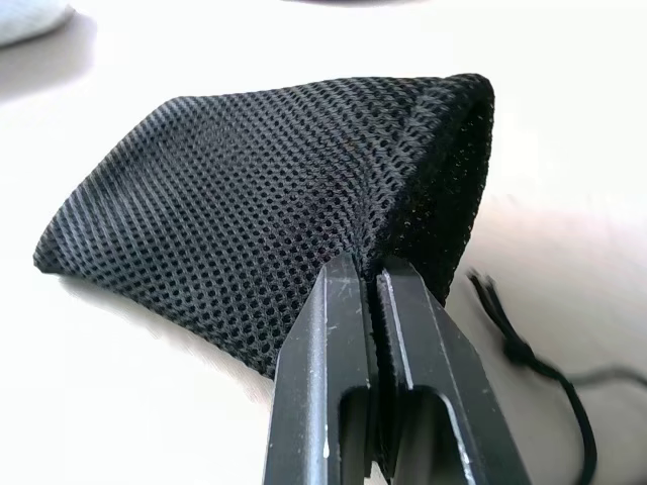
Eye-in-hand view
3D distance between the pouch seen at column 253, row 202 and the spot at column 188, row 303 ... 4cm
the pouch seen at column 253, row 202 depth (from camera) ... 14cm
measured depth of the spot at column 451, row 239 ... 12cm
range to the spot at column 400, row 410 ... 6cm
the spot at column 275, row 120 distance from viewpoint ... 15cm
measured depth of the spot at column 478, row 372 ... 6cm
